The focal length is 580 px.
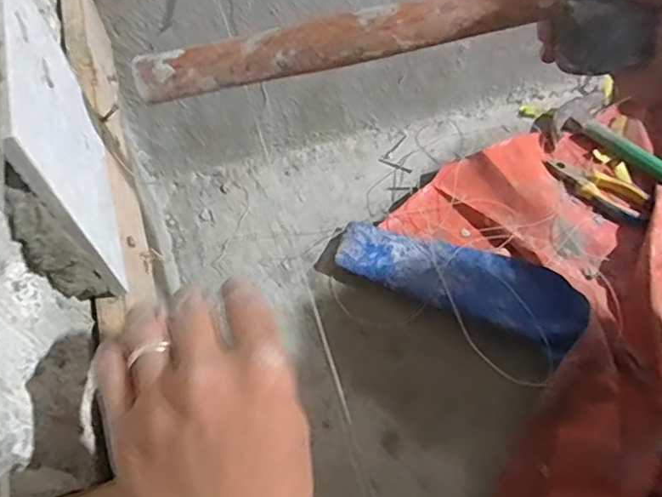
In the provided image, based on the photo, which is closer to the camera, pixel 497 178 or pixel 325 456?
pixel 325 456

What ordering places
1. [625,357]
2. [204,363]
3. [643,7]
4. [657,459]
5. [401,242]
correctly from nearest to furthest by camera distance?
1. [204,363]
2. [643,7]
3. [657,459]
4. [625,357]
5. [401,242]

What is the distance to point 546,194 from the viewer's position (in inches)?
33.05

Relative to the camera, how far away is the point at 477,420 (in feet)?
2.261

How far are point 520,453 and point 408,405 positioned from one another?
0.136 meters

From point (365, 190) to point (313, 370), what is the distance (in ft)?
0.943

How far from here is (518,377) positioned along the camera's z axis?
690mm

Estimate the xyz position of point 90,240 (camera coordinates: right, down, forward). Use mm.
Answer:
(-130, -4, 313)

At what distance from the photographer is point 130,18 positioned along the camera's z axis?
2.038 feet

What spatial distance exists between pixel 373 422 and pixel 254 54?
481mm

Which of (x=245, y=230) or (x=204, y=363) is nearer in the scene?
(x=204, y=363)

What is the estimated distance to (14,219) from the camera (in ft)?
0.881

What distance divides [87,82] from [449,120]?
23.76 inches

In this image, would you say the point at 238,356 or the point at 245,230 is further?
the point at 245,230

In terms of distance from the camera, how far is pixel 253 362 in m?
0.225

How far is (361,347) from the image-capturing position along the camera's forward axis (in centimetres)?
75.1

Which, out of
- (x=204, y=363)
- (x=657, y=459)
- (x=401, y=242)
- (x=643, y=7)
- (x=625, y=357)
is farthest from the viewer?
(x=401, y=242)

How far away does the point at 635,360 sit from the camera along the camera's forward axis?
0.706 metres

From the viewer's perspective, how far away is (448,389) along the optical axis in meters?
0.712

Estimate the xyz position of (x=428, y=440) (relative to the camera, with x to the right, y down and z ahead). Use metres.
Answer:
(0.115, 0.225, 0.688)

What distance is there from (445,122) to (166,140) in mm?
427

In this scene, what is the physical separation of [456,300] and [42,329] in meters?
0.540

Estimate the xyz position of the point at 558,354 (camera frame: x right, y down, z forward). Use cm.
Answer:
(26.9, 12.5, 69.1)
